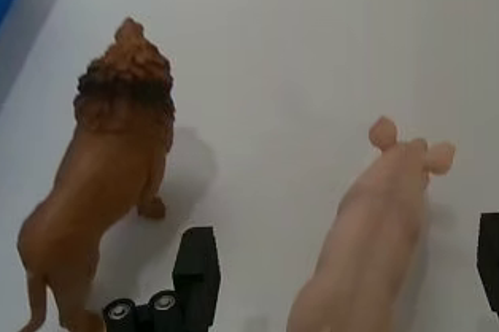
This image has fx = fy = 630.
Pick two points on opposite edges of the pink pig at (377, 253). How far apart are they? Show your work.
Real size ≈ 2.9 cm
Opposite edges: (327, 236), (410, 265)
Size in the image = √((410 − 327)² + (265 − 236)²) = 88 px
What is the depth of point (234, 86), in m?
0.286
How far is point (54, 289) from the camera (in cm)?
18.7
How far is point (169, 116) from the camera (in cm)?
21.4
